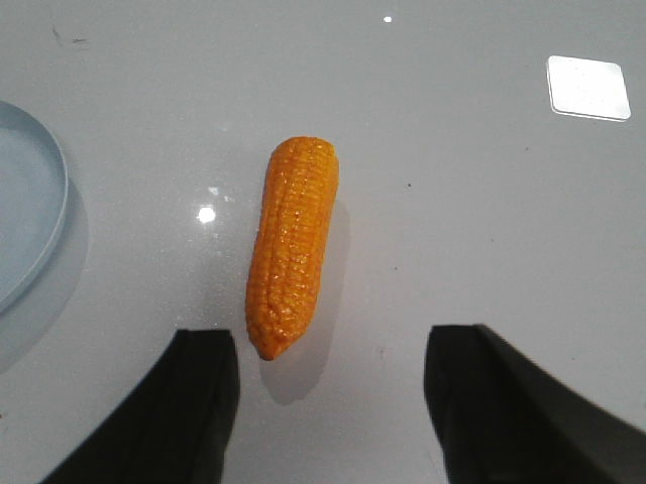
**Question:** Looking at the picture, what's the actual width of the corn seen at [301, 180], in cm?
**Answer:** 3.8

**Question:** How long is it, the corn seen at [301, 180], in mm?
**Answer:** 131

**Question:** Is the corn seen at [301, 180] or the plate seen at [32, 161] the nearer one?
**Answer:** corn

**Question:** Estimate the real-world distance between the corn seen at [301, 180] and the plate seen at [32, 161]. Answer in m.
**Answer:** 0.188

